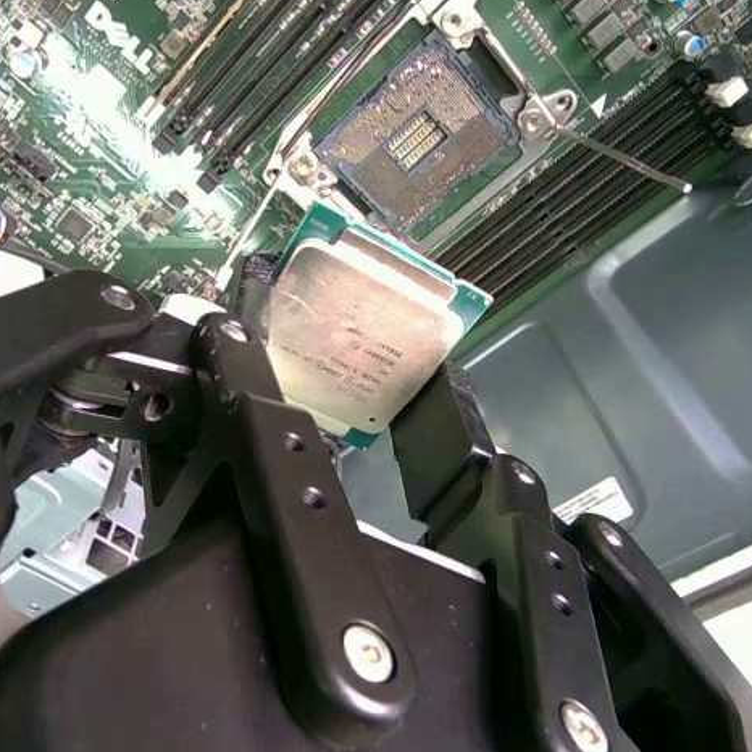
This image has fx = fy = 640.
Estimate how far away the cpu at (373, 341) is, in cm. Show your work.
Physical size ≈ 4.3 cm
Endpoints: (273, 280), (431, 377)
Size in the image = √((431 − 273)² + (377 − 280)²) = 185 px
Distance from the camera = focal length × physical size ÷ size in the image = 640 × 4.3 ÷ 185 = 14.9 cm
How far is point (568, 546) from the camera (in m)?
0.103
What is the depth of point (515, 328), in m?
0.281
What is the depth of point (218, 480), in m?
0.098
